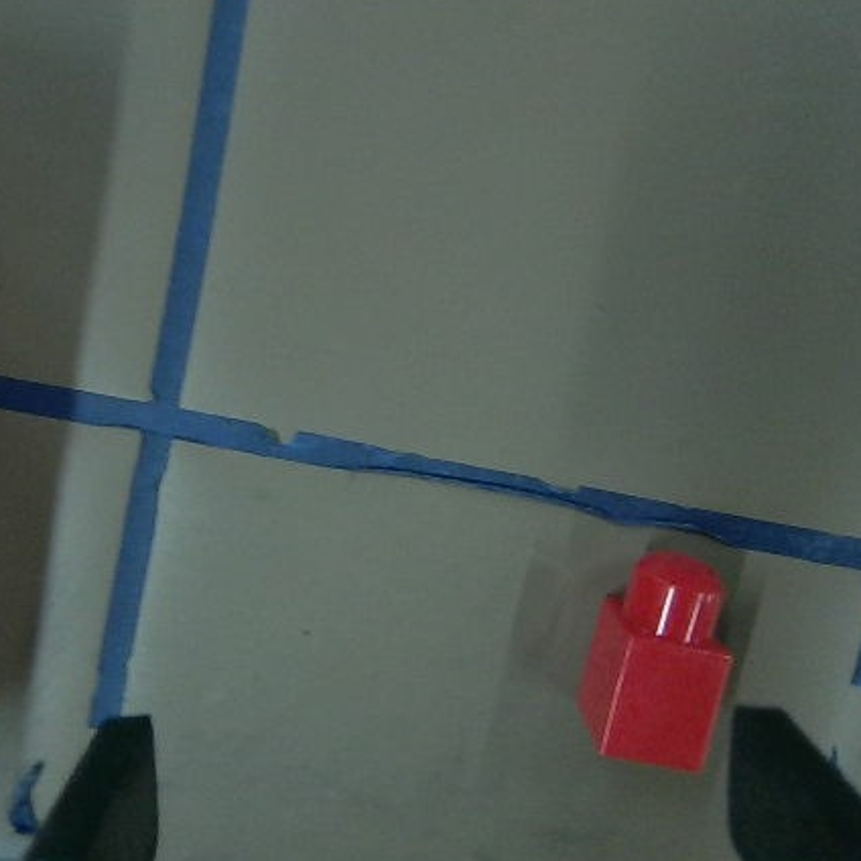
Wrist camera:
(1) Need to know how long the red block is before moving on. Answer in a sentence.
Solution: It's 6.1 cm long.
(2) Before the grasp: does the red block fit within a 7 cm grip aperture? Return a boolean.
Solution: True
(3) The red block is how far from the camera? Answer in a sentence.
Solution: That's 26.8 cm.
